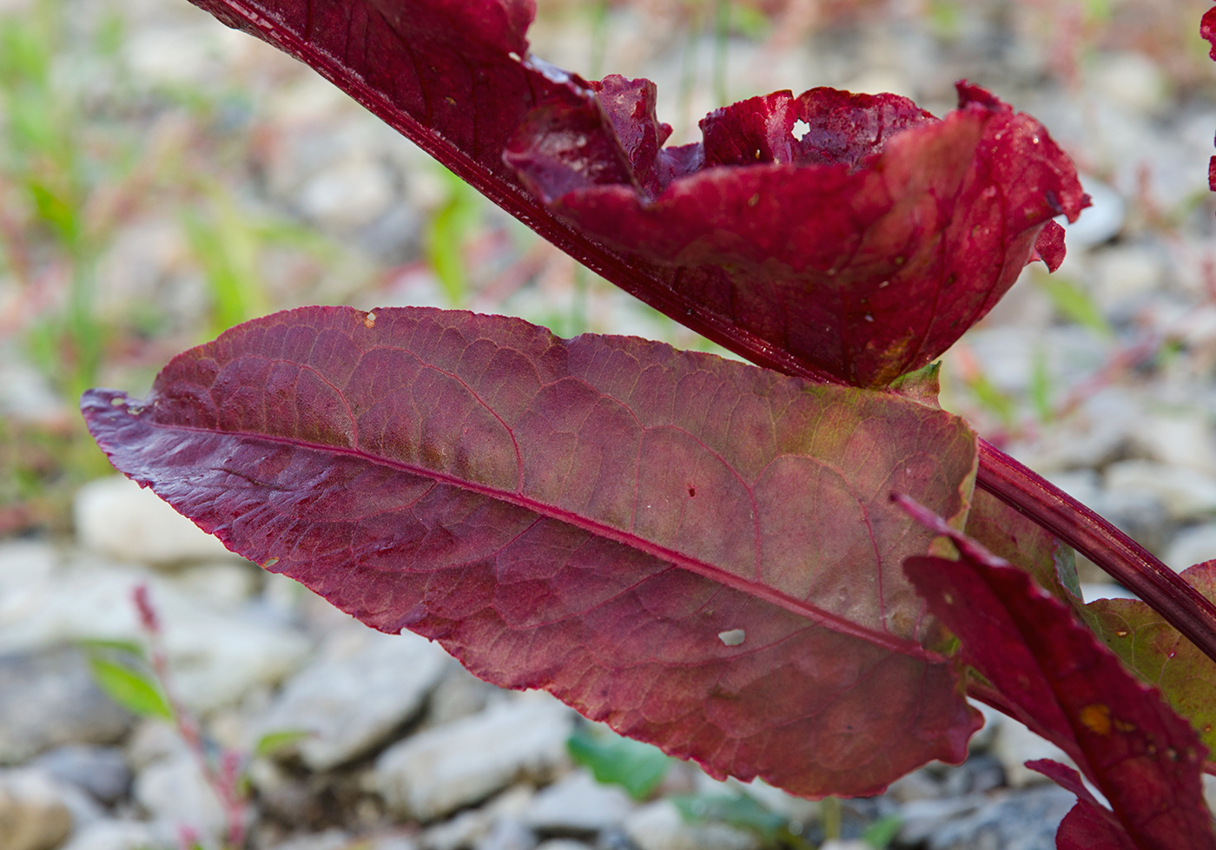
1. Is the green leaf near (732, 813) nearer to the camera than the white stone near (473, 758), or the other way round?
green leaf
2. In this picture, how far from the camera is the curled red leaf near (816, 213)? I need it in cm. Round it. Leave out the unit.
17
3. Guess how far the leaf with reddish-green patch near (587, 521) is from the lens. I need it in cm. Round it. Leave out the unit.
19
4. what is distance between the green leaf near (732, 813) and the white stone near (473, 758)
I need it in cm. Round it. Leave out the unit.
8
